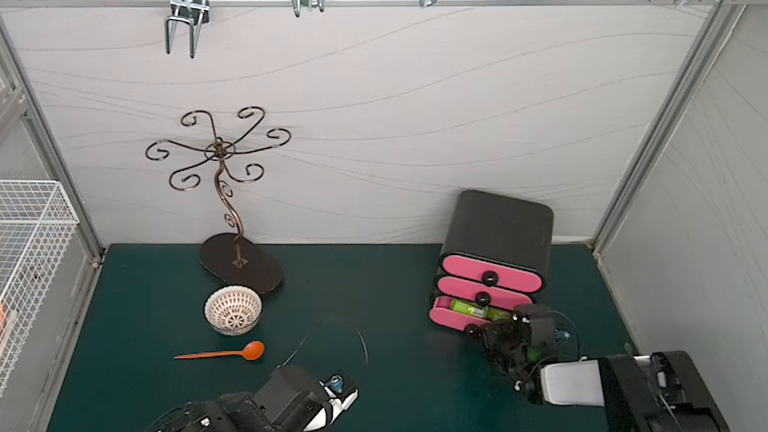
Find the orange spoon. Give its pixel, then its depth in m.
(254, 350), 1.045 m
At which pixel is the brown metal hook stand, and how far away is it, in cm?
(229, 260), 119.4 cm
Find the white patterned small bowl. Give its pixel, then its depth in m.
(232, 311), 1.104 m
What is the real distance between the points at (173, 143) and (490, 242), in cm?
62.4
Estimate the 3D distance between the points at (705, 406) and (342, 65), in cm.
74.9
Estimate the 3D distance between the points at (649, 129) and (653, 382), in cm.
67.6
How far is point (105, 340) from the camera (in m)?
1.089
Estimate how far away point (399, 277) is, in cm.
121.1
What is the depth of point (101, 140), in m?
1.045
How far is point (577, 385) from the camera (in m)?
0.681
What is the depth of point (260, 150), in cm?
93.5
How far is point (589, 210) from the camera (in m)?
1.210
